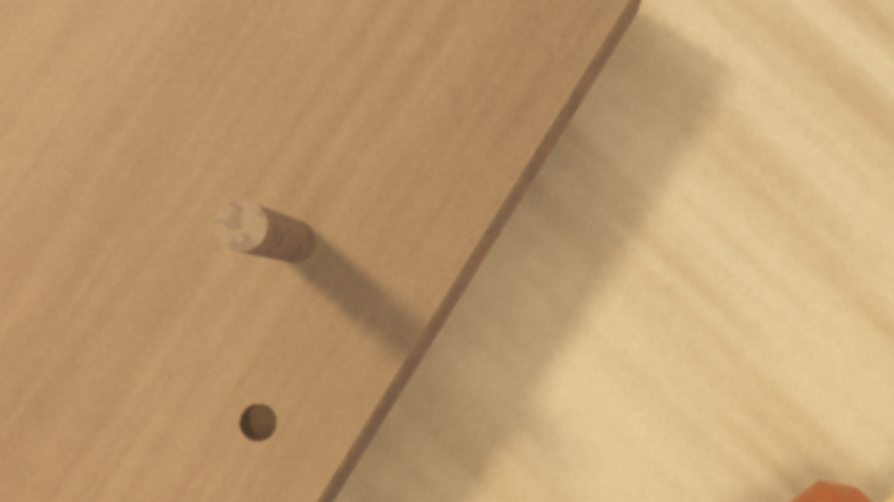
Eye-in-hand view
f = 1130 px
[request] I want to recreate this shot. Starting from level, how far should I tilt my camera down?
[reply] 84 degrees.
